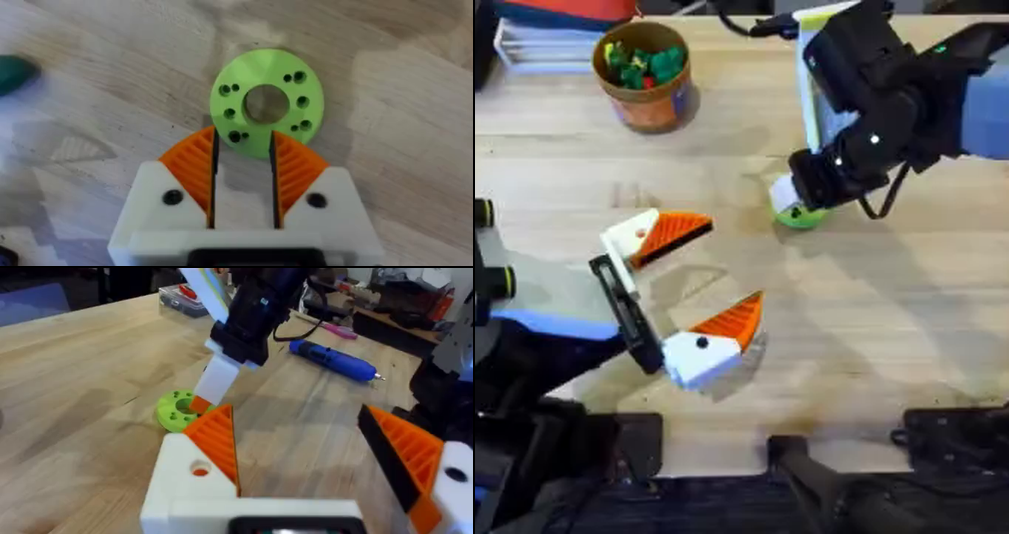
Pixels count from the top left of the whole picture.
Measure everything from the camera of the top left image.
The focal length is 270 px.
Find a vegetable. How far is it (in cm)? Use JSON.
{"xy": [11, 74], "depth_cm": 22.7}
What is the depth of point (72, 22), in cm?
23.2
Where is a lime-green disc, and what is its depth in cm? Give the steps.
Pixel: (267, 66)
Edges: (212, 121), (319, 82)
Span in pixels = √((319 − 212)² + (121 − 82)²) = 114 px
Actual span ≈ 8.9 cm
Depth = focal length × actual span / span in pixels = 270 × 8.9 / 114 = 21.1 cm
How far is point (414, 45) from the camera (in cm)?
20.8
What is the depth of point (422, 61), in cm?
21.0
